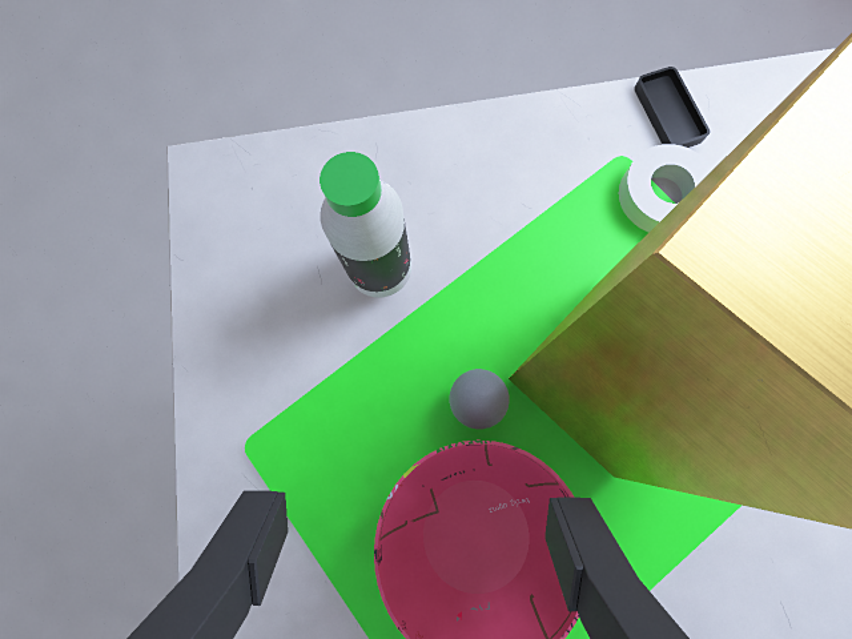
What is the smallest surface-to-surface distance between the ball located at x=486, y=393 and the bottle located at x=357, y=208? 0.080 m
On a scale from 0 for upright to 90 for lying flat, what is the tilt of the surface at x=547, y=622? 18°
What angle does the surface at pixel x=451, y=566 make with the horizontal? 0°
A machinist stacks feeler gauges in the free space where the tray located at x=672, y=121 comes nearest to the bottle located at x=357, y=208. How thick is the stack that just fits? 0.222 m
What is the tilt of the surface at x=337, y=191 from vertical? 90°
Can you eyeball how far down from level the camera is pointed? 76°
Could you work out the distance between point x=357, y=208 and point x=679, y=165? 0.259 m
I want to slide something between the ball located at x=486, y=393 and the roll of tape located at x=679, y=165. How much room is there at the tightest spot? 0.162 m
